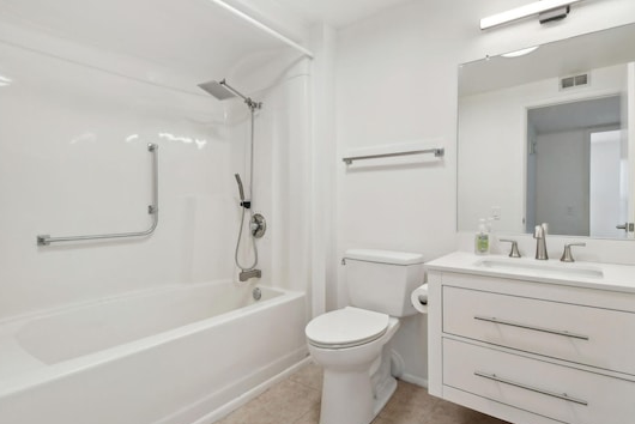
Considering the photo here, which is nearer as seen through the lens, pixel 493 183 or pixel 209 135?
pixel 493 183

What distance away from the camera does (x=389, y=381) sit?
187 cm

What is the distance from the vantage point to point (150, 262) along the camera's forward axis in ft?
7.50

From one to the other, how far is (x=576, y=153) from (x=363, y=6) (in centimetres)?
146

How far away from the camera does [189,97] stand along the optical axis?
2.53m

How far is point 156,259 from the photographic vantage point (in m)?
2.32

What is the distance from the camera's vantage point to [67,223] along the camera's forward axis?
1926 millimetres

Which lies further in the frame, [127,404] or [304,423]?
[304,423]

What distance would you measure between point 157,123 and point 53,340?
145 centimetres

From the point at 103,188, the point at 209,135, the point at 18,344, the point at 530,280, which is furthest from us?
the point at 209,135

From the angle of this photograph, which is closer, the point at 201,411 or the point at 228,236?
the point at 201,411

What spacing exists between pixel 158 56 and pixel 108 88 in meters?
0.42

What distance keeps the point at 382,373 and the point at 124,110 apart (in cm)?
229

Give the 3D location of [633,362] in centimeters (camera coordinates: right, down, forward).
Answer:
(100, 48, 98)

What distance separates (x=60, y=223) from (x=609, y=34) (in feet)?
9.54

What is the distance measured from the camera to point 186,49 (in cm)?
232

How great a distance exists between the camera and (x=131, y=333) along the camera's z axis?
6.74 ft

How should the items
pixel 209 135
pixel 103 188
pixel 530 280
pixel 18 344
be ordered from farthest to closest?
pixel 209 135 → pixel 103 188 → pixel 18 344 → pixel 530 280

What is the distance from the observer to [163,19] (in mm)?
2013

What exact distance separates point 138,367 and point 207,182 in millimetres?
1545

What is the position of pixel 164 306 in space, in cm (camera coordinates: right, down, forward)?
(-105, 65, 226)

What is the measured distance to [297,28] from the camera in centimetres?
217

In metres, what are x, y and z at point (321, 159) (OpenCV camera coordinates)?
(0.03, -0.35, 2.20)
